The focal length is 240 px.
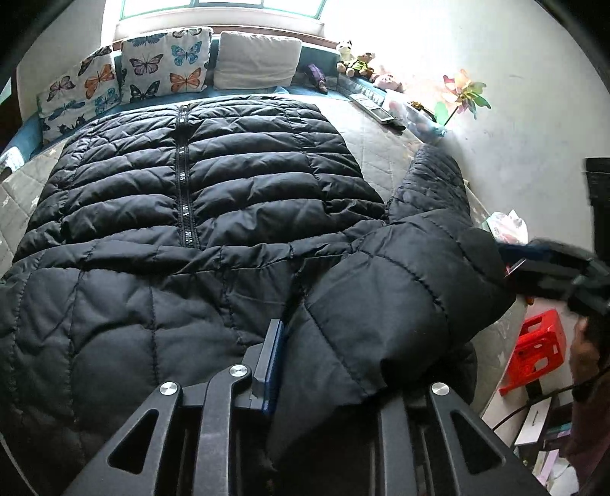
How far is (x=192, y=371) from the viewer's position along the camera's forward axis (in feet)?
0.41

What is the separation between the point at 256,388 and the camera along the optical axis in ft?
0.24

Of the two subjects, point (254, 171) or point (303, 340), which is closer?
point (303, 340)

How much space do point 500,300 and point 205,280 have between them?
187 mm

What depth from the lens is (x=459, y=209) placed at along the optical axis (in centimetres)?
32.8

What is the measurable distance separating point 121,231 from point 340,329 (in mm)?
200

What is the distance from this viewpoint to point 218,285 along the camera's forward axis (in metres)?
0.16

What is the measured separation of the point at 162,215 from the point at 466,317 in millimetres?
234

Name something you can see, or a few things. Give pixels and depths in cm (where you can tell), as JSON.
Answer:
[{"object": "grey star-patterned mattress", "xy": [378, 141], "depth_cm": 46.5}, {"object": "black quilted puffer jacket", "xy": [214, 198], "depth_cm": 20.9}, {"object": "red plastic crate", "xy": [538, 351]}, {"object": "white wall", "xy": [534, 126]}]

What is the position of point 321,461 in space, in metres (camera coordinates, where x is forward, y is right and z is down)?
(0.070, 0.007, 0.079)

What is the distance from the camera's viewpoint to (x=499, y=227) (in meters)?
0.38

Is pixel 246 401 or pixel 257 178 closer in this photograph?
pixel 246 401

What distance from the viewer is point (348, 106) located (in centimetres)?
56.9

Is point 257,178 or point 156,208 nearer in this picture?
point 156,208

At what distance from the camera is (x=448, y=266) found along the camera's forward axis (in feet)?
0.29

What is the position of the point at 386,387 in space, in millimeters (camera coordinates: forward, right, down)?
(68, 28, 41)

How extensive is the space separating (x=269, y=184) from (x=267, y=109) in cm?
18.8

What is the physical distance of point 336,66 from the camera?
1.63 m
